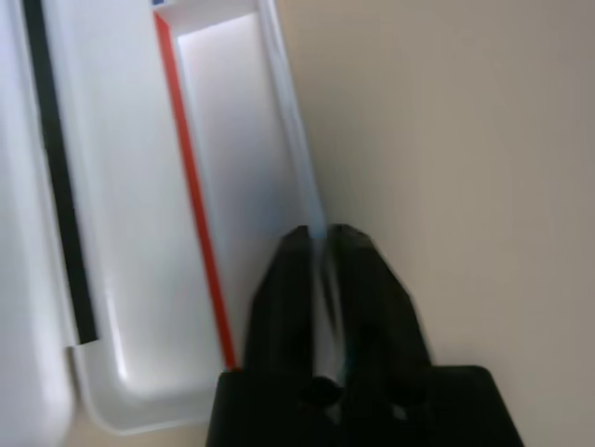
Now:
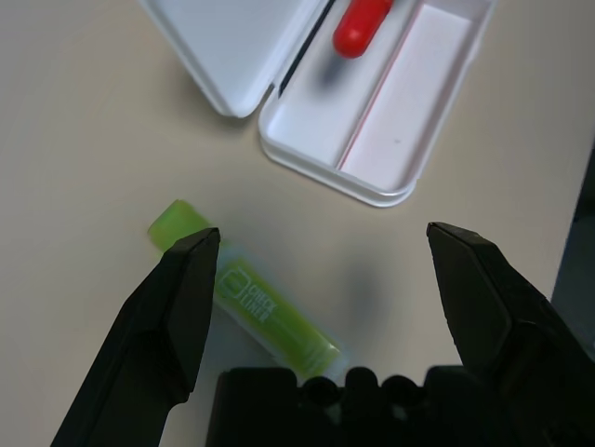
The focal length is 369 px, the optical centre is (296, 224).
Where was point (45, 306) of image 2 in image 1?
out of view
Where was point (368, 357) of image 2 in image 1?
out of view
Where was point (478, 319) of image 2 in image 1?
on the gripper
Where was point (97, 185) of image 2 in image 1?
out of view
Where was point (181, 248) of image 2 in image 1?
on the gripper
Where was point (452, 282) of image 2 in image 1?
on the gripper
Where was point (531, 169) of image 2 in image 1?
out of view
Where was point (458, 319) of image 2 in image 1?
on the gripper
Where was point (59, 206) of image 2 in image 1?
out of view
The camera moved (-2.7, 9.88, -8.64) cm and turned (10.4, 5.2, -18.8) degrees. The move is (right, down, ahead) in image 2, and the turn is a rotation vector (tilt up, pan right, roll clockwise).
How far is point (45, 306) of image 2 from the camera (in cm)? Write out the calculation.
Same point in image 1: out of view, so can't triangulate
Depth by eye ≈ 17.4 cm
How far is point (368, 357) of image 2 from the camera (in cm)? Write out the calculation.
Same point in image 1: out of view, so can't triangulate
Depth by eye ≈ 17.4 cm
